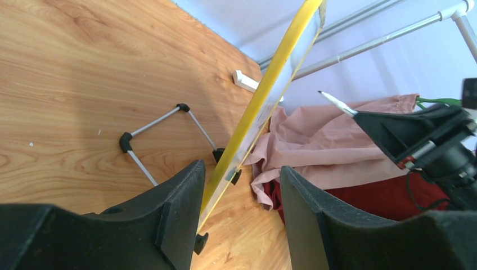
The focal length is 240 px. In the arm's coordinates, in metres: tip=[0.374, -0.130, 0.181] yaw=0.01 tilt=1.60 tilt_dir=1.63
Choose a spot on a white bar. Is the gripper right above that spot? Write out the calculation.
White bar: pixel (130, 152)
Spot straight below the gripper: (88, 226)
Offset right in the picture ≈ 0.006 m
Offset up in the picture ≈ 0.090 m
Picture right, in the arm's axes = (cos(yaw), sin(yaw)) = (cos(0.01), sin(0.01)) = (1.000, 0.010)
Picture up, in the arm's axes = (-sin(yaw), cos(yaw)) = (-0.010, 1.000)
Move = offset right * picture right + offset up * picture up = 0.006 * (1.000, 0.010) + 0.090 * (-0.010, 1.000) = (0.005, 0.090) m
Target = tip + move = (0.374, -0.130) + (0.005, 0.090) = (0.379, -0.040) m
Length of the move = sqrt(0.005^2 + 0.090^2) = 0.090 m
Lined up (within 0.02 m)? 0.090 >= 0.02, so no
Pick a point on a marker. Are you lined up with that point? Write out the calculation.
Marker: pixel (348, 111)
Spot straight below the gripper: (88, 226)
Offset right in the picture ≈ 0.168 m
Offset up in the picture ≈ 0.175 m
Picture right, in the arm's axes = (cos(yaw), sin(yaw)) = (cos(0.01), sin(0.01)) = (1.000, 0.010)
Picture up, in the arm's axes = (-sin(yaw), cos(yaw)) = (-0.010, 1.000)
Move = offset right * picture right + offset up * picture up = 0.168 * (1.000, 0.010) + 0.175 * (-0.010, 1.000) = (0.166, 0.177) m
Target = tip + move = (0.374, -0.130) + (0.166, 0.177) = (0.540, 0.047) m
Length of the move = sqrt(0.166^2 + 0.177^2) = 0.243 m
Lined up (within 0.02 m)? 0.243 >= 0.02, so no
